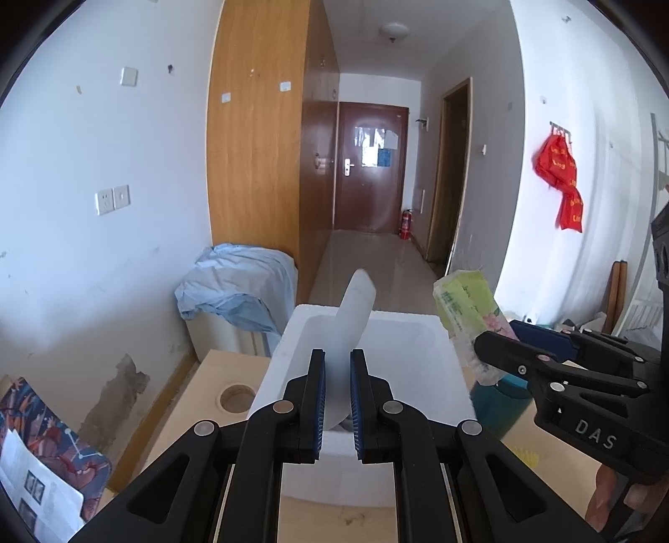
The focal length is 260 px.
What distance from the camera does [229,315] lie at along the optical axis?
112.6 centimetres

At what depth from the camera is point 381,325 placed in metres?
0.282

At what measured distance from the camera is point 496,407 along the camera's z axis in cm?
22.9

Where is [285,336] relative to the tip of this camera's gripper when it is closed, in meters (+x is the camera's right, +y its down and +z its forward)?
(-0.050, 0.011, 0.120)

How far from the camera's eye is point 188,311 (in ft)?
3.637

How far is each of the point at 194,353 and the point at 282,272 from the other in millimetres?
725

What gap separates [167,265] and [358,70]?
352.1cm

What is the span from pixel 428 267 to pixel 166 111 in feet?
9.064

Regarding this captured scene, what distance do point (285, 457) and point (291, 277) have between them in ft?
4.712

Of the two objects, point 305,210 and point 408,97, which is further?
point 408,97

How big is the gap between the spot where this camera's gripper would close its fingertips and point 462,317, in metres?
0.082

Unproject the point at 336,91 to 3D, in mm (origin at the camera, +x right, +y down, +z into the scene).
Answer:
(6, -2541, 2563)

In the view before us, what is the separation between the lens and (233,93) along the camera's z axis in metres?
1.053

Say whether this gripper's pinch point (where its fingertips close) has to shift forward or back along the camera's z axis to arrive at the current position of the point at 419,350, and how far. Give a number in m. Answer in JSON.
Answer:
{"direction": "forward", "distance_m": 0.142}

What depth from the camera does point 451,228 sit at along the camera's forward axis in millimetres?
2637

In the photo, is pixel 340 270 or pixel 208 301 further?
pixel 340 270

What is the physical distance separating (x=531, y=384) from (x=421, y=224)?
10.895ft

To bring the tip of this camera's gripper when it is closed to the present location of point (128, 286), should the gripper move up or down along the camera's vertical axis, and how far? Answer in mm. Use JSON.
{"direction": "up", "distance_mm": 51}

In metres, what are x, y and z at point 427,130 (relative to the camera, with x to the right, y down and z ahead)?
(1.176, -2.067, 2.702)

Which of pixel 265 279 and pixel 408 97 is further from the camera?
pixel 408 97

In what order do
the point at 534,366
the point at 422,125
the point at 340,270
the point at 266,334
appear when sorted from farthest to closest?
the point at 422,125
the point at 340,270
the point at 266,334
the point at 534,366

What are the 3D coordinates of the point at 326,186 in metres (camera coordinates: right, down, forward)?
(-0.099, -1.127, 2.637)

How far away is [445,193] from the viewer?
97.66 inches

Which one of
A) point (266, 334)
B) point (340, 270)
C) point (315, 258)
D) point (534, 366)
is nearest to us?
point (534, 366)

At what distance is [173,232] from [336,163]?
2935mm

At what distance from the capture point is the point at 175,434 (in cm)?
27.2

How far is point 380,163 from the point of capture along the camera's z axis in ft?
11.088
